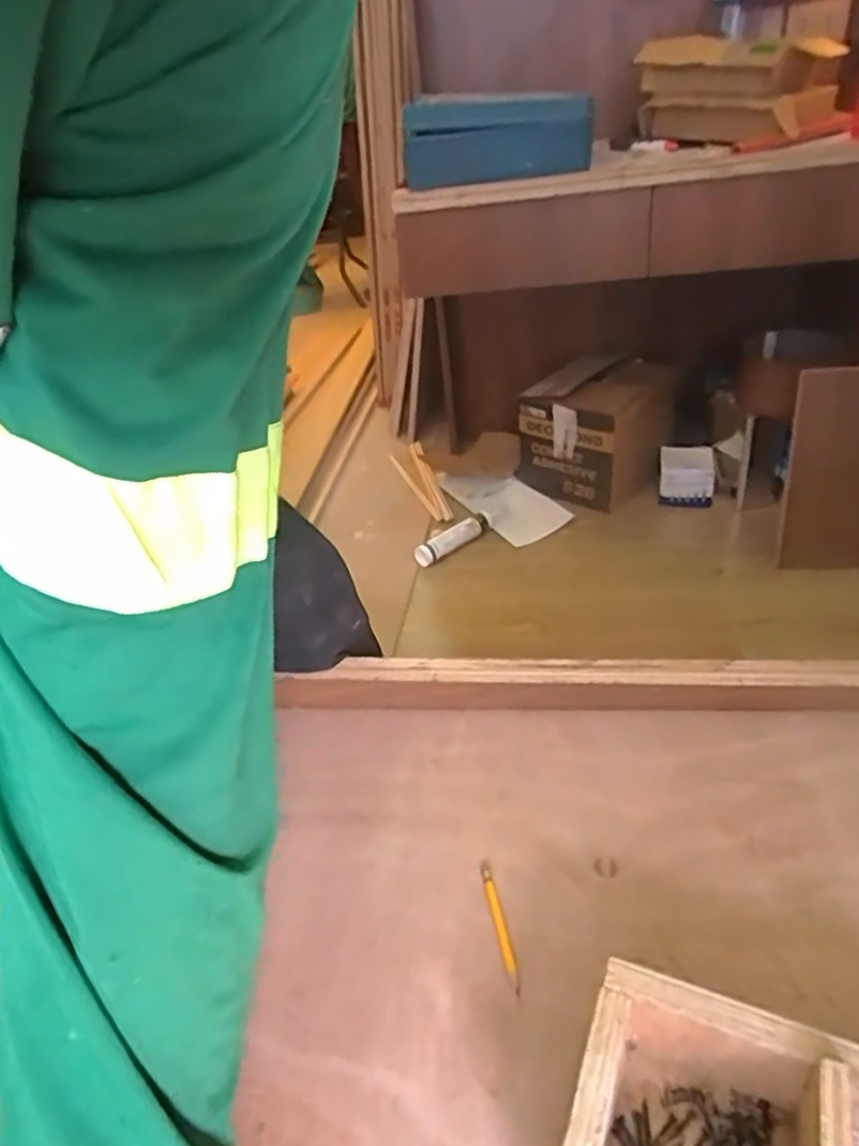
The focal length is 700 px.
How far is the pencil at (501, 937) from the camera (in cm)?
54.1
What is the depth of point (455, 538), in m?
1.650
